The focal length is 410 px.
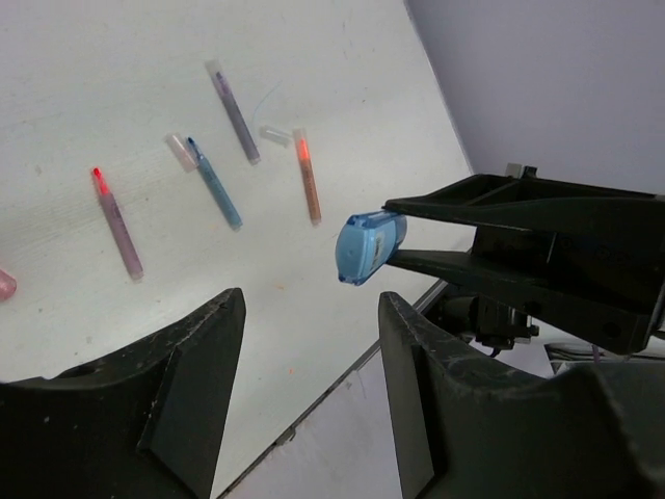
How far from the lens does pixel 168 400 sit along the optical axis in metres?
0.08

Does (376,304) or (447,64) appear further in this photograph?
(447,64)

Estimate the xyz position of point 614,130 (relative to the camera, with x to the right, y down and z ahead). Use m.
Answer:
(0.443, -0.188, 0.617)

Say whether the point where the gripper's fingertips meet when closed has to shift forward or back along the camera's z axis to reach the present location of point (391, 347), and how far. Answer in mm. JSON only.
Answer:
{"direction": "back", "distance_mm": 29}

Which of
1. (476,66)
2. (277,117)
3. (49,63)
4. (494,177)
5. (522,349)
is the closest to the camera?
(494,177)

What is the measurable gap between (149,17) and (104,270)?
262mm

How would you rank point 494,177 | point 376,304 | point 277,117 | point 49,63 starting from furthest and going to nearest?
point 376,304
point 277,117
point 49,63
point 494,177

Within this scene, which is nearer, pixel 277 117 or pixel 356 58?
pixel 277 117

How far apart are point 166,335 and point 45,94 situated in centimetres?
36.2

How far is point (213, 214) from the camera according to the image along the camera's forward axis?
0.44 meters

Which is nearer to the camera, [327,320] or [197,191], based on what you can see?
[197,191]

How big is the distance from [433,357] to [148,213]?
0.37m

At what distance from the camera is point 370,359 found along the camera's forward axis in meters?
0.55

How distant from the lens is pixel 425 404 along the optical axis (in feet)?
0.26

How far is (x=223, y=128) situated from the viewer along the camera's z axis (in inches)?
17.80

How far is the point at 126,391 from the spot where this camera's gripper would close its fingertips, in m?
0.09

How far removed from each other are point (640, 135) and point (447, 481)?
28.44 inches

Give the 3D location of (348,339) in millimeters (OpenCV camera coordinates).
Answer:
(31, 112, 531)

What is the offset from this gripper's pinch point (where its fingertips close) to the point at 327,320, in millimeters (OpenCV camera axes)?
(9, 68, 364)

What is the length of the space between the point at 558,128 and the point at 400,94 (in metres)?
0.27

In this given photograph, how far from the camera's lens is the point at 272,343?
1.521 feet

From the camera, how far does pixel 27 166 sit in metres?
0.34

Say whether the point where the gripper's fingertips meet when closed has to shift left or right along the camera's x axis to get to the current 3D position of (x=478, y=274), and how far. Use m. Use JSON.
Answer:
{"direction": "right", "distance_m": 0.082}

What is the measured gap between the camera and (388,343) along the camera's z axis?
0.419ft

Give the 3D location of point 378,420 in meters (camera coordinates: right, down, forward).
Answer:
(0.073, 0.225, 0.548)

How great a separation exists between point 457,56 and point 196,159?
528 millimetres

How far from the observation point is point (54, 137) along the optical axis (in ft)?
1.16
